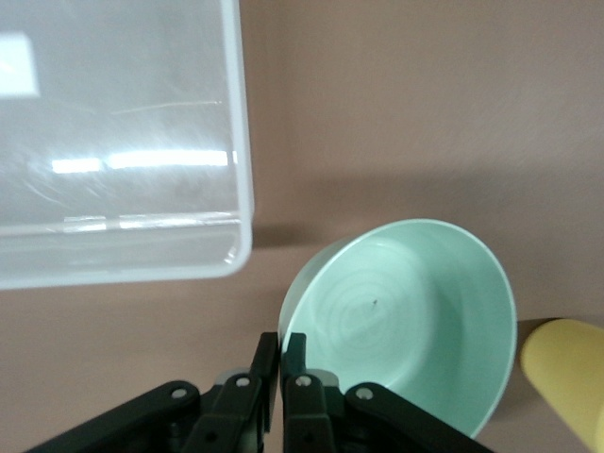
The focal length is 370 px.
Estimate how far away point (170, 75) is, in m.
0.23
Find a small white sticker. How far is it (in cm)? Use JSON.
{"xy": [17, 65], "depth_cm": 22.9}
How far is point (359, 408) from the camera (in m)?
0.10
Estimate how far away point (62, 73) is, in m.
0.23
